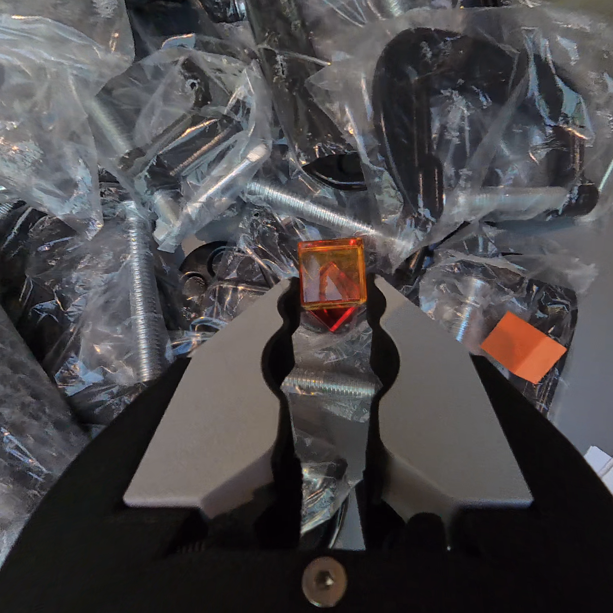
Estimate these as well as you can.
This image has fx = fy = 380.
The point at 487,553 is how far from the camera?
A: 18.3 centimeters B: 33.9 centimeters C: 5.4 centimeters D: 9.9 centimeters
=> C
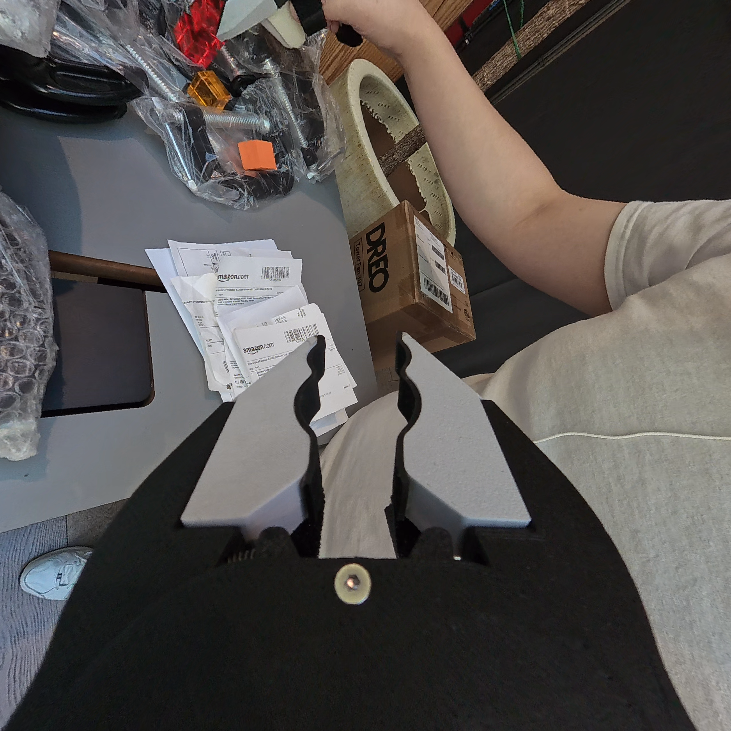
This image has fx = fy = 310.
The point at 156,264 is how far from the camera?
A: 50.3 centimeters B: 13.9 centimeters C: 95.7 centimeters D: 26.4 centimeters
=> D
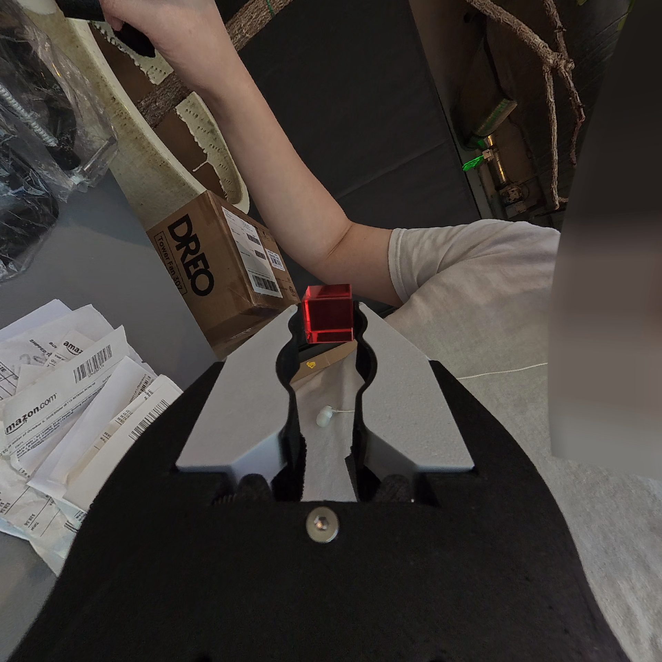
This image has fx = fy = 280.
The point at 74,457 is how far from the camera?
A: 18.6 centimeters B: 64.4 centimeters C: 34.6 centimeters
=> A
